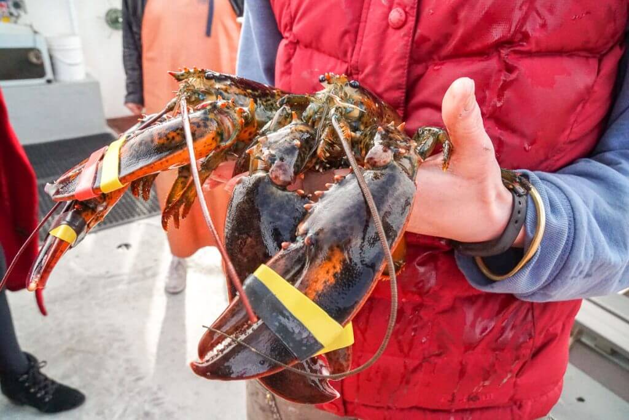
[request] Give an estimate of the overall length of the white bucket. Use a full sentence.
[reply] End to end, the white bucket spans about 33 cm.
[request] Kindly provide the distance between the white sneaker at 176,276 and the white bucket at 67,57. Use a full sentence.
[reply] The distance separating the white sneaker at 176,276 and the white bucket at 67,57 is roughly 244 cm.
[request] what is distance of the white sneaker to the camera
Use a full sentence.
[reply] The estimated depth of the white sneaker from the camera is 230 cm.
